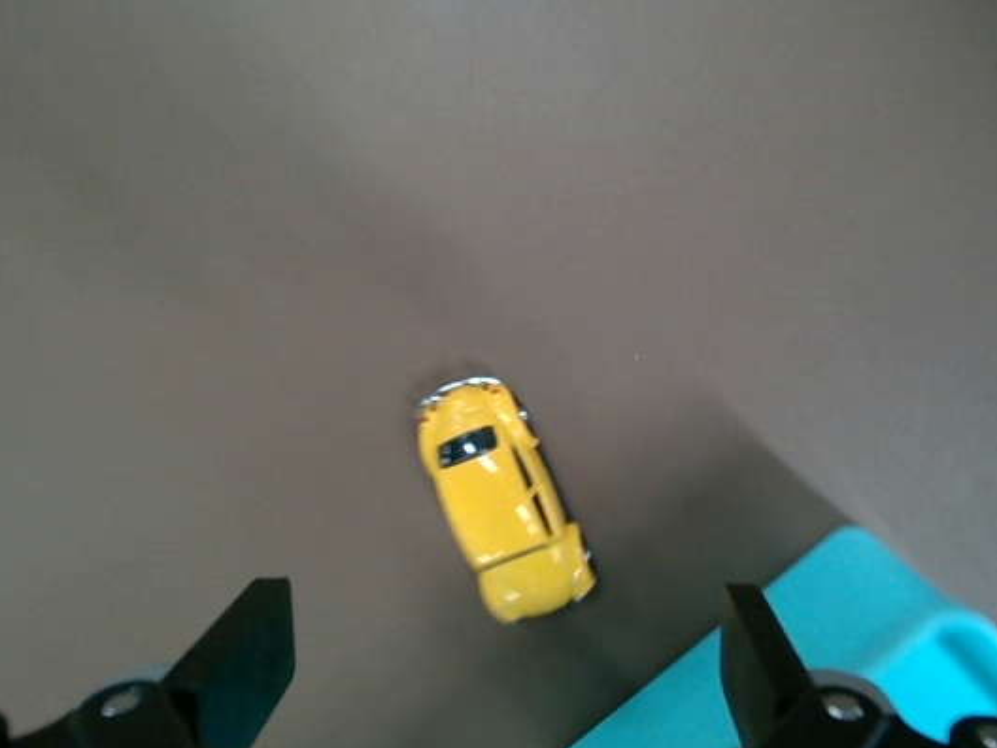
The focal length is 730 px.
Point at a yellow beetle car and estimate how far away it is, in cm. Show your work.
Location: (525, 552)
Edges: (450, 383), (552, 610)
Apparent size = sqrt((552 - 450)^2 + (610 - 383)^2) = 249 px
Actual size ≈ 10.6 cm
Depth = focal length * actual size / apparent size = 730 * 10.6 / 249 = 31.1 cm
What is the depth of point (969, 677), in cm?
32.8
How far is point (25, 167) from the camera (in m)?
0.320
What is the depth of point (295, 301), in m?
0.322
